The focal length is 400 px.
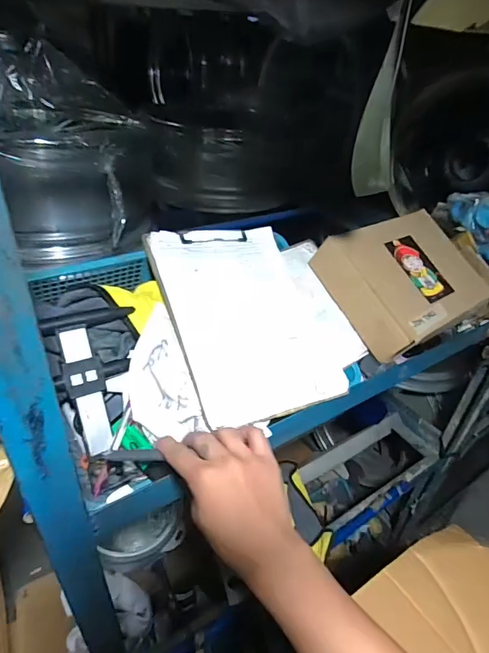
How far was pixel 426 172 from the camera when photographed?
130.0cm

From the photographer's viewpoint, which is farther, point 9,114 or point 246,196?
point 246,196

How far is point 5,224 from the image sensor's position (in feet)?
0.738

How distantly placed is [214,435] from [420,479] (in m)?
1.208

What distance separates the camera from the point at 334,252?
0.640 m

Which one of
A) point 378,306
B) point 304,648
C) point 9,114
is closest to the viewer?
point 304,648

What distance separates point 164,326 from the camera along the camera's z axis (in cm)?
51.5

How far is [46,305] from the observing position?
0.500m

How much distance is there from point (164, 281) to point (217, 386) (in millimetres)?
163

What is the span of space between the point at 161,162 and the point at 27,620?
4.804 ft

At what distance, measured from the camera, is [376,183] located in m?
0.436

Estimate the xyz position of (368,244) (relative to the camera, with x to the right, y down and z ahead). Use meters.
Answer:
(0.201, -0.133, 0.656)

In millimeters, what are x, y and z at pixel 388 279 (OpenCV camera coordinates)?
(229, -74, 641)

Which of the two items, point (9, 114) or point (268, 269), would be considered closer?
point (268, 269)

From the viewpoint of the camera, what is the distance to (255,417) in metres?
0.509

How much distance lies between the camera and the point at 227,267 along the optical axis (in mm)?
620

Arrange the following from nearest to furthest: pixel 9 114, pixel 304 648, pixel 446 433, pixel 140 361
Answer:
pixel 304 648 → pixel 140 361 → pixel 9 114 → pixel 446 433

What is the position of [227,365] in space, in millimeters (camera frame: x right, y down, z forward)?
(-22, 51, 534)

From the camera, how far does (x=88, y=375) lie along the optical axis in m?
0.483

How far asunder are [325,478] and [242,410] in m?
1.391

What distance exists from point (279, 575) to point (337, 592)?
0.047 m

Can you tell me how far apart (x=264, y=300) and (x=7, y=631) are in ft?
4.727
